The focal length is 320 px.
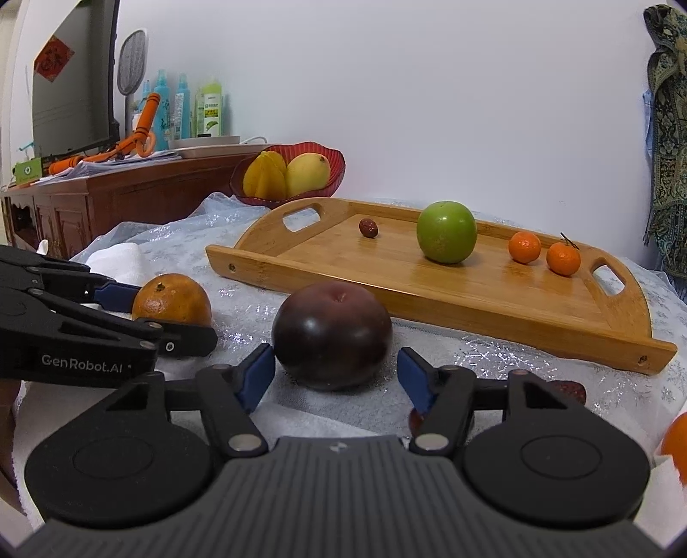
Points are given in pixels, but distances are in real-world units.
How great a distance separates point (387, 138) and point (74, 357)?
0.72 meters

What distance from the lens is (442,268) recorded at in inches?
10.96

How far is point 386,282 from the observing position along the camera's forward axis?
20.4 centimetres

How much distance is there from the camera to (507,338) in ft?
0.57

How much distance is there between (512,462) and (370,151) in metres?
0.74

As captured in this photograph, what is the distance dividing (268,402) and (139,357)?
7.0 centimetres

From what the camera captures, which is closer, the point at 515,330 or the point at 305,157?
the point at 515,330

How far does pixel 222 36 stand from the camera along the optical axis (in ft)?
2.40

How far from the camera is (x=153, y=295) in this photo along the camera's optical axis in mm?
166

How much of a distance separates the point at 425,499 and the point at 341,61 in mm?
822

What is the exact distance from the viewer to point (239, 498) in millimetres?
40

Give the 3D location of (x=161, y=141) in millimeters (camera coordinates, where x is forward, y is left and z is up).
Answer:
(583, 395, 293)

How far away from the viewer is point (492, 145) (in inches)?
23.31

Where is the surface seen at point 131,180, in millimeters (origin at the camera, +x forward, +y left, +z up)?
(400, 321, 144)

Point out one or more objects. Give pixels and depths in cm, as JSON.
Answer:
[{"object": "dark purple fruit", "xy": [333, 335], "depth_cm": 14.7}, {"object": "wooden sideboard", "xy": [107, 202], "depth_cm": 37.8}]

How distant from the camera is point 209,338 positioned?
0.17 m

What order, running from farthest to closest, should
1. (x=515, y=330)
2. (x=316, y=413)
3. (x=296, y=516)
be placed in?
(x=515, y=330), (x=316, y=413), (x=296, y=516)

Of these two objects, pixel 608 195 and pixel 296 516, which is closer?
pixel 296 516
